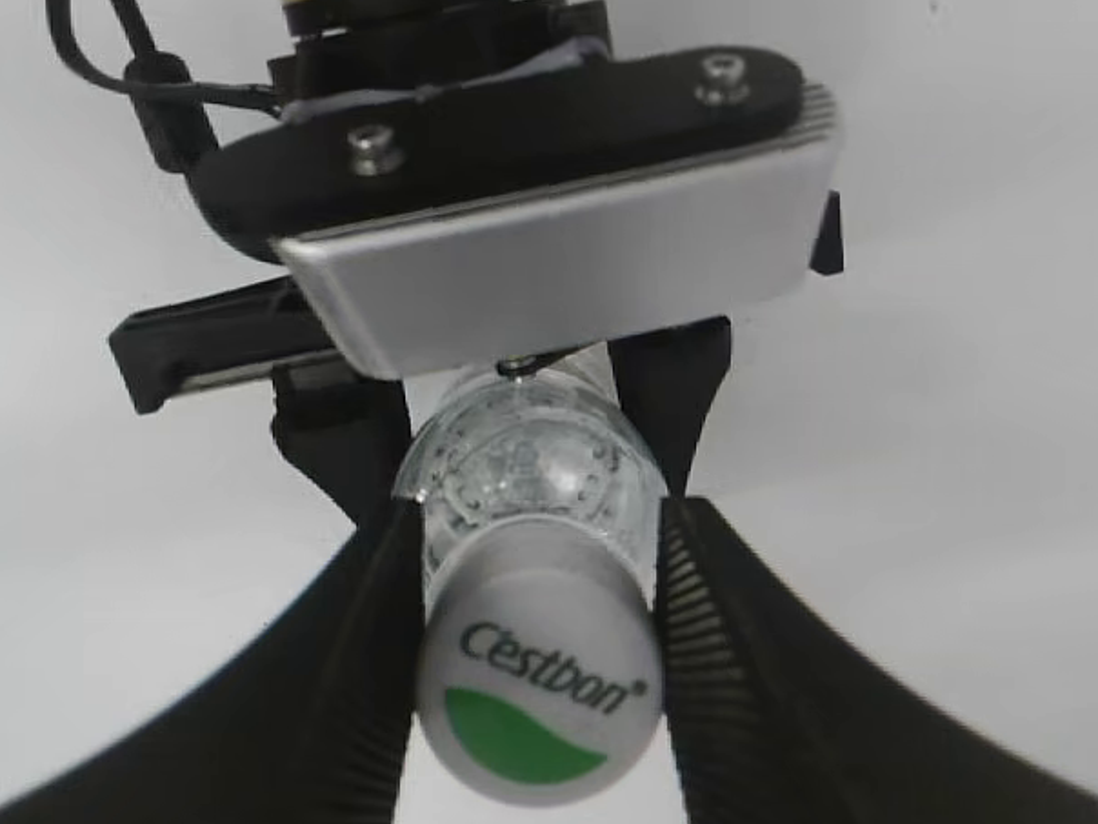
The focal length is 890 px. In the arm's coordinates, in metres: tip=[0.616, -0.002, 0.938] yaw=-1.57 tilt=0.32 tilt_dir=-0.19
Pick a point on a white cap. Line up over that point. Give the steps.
White cap: pixel (535, 695)
Where the gripper would land: (544, 566)
Error right in the picture ≈ -0.003 m
Error up in the picture ≈ -0.011 m
Picture right, in the arm's axes = (cos(yaw), sin(yaw)) = (cos(-1.57), sin(-1.57)) = (0.001, -1.000)
Picture up, in the arm's axes = (-sin(yaw), cos(yaw)) = (1.000, 0.001)
Move = error right × picture right + error up × picture up = -0.003 × (0.001, -1.000) + (-0.011) × (1.000, 0.001) = (-0.011, 0.003) m
Goal = tip + move = (0.616, -0.002) + (-0.011, 0.003) = (0.605, 0.001) m
Distance to move = √((-0.011)² + 0.003²) = 0.011 m
Lined up to begin with (within 0.02 m)? 0.011 < 0.02, so yes
